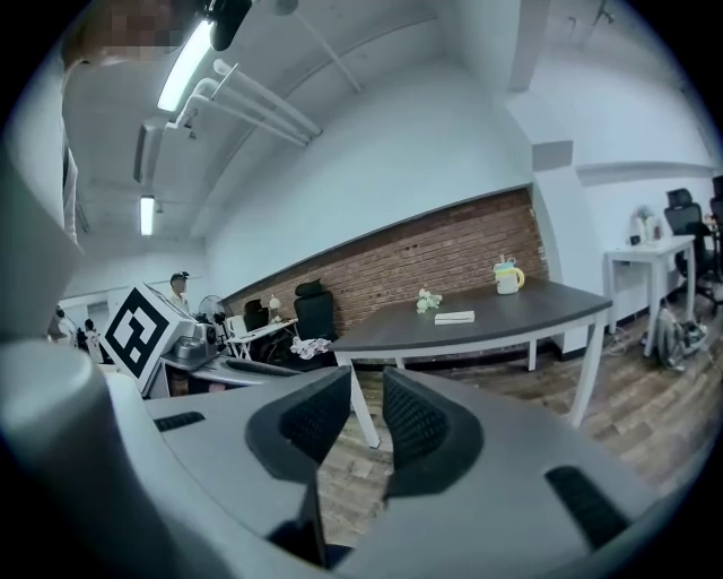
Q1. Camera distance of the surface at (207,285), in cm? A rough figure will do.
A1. 343

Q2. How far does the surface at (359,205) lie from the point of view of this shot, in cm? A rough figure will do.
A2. 145

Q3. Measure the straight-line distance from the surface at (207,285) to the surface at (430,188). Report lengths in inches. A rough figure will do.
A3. 199

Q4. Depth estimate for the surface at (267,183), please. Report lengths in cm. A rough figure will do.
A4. 193

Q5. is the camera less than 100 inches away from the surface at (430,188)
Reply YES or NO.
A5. YES

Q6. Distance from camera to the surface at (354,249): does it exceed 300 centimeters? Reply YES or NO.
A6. NO

